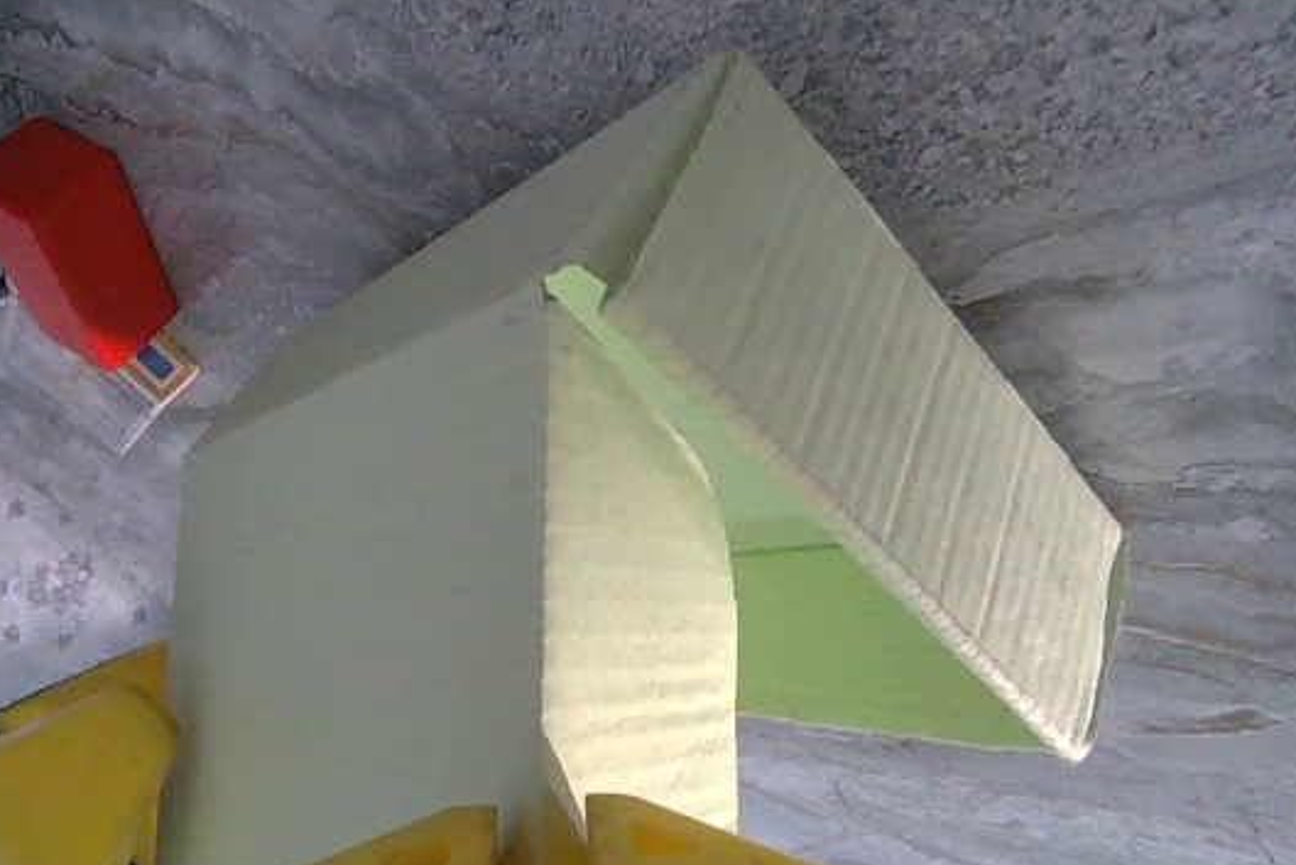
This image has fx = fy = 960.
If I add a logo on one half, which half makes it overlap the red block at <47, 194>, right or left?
left
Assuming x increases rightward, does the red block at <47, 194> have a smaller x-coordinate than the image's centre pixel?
yes
